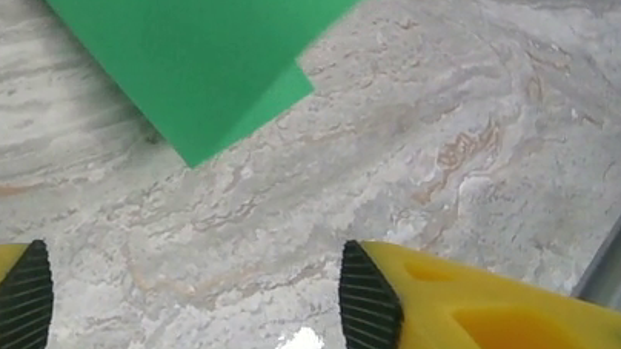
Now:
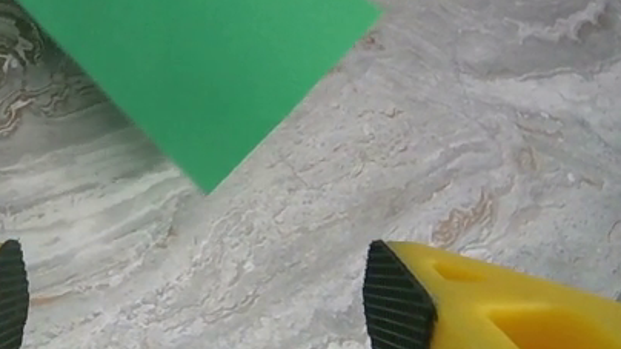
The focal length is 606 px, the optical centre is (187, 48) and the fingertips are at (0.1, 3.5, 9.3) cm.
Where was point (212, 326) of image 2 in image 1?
[203, 235]
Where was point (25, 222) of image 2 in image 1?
out of view
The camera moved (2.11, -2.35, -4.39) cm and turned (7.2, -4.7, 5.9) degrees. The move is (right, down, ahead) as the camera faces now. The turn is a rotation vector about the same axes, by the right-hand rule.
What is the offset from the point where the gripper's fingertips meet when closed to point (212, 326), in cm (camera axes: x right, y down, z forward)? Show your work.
Match in image 1: (203, 235)
Lens distortion: small
Without the rotation = (203, 235) rotated by (-7.2, 4.7, -5.9) degrees = (279, 318)
Shift in x = 279 − 212 = 67 px
Pixels from centre = 279 − 187 = 92 px
Depth = (focal length × move right − pixels from centre × move ahead) ÷ shift = (606 × 2.11 − 92 × (-4.39)) ÷ 67 = (1278.66 − (-403.88)) ÷ 67 = 1682.54 ÷ 67 = 25.1 cm
Right of the camera = (x − centre x) × depth ÷ focal length = (212 − 187) × 25.1 ÷ 606 = 1.0 cm
Down from the camera = (y − centre y) × depth ÷ focal length = (326 − 48) × 25.1 ÷ 606 = 11.5 cm
Offset = (right, down, depth) − fingertips = (1.0, 11.5, 25.1) − (0.1, 3.5, 9.3) = (0.9, 8.0, 15.8) cm
Between the fingers? no
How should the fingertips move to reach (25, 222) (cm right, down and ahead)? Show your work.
Match in image 1: out of view, so can't triangulate
Depth by eye ≈ 25.4 cm
Right of the camera = (x − centre x) × depth ÷ focal length = (25 − 187) × 25.4 ÷ 606 = -6.8 cm
Down from the camera = (y − centre y) × depth ÷ focal length = (222 − 48) × 25.4 ÷ 606 = 7.3 cm
Offset = (right, down, depth) − fingertips = (-6.8, 7.3, 25.4) − (0.1, 3.5, 9.3) = (-6.9, 3.8, 16.1) cm
Between the fingers? no
